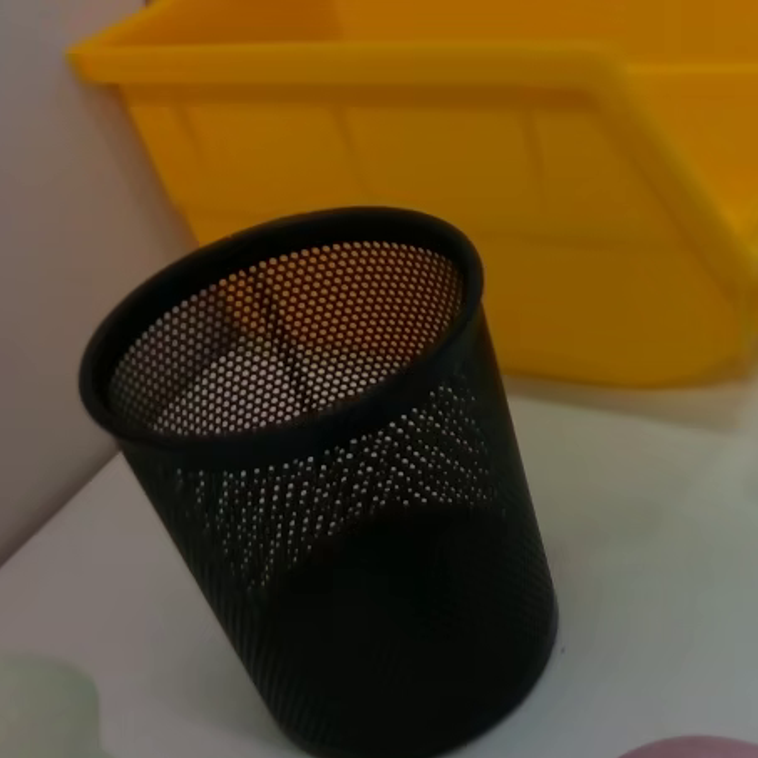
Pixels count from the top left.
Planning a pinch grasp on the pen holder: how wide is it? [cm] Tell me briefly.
roughly 7.6 cm
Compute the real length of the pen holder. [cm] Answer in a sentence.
I'd put the pen holder at 12.9 cm.
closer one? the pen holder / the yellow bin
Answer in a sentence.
The pen holder is nearer.
